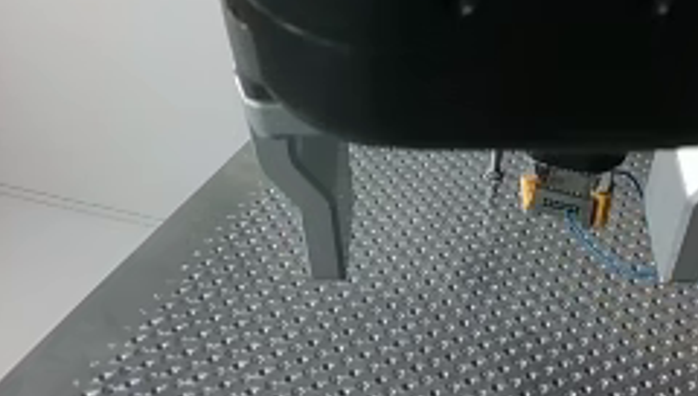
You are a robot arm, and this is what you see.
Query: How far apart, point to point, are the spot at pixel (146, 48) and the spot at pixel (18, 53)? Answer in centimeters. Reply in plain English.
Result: My estimate is 31.3 cm.
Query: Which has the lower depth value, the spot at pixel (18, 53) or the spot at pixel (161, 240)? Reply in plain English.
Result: The spot at pixel (161, 240) sits closer.
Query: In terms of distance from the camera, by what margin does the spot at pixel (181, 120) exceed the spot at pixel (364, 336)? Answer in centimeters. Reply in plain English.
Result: Looks like 118.8 cm.
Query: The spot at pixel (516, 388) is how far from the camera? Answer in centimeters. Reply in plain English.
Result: About 61.3 cm from the camera.
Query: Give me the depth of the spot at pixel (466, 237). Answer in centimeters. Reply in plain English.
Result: That's 77.2 cm.
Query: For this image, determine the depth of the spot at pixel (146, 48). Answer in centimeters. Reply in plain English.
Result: I'd estimate 178.4 cm.
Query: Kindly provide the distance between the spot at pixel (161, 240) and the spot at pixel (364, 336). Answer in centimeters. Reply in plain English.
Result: Approximately 21.2 cm.
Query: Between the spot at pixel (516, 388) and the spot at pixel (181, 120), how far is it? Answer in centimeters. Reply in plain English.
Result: About 135.2 cm.
